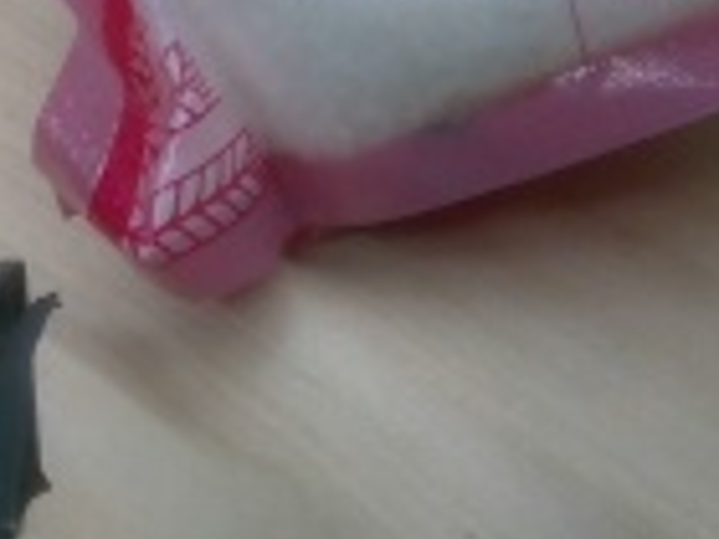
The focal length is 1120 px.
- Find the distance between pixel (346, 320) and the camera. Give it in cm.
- 14.1 cm
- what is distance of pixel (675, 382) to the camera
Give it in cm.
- 13.7 cm
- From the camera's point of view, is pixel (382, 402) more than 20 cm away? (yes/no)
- No
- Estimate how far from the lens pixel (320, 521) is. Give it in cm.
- 12.8 cm
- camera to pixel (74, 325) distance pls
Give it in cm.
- 14.1 cm
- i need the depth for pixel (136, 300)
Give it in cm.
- 14.3 cm
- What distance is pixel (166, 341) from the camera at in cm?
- 14.0 cm
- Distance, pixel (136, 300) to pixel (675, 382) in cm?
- 6.8 cm
